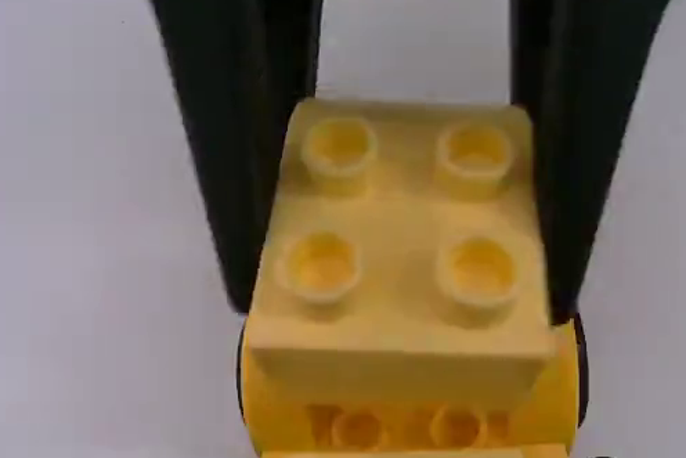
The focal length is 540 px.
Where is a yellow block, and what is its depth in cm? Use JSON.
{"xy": [401, 294], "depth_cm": 6.1}
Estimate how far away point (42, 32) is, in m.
0.202
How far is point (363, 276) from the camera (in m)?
0.061
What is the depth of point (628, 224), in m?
0.141
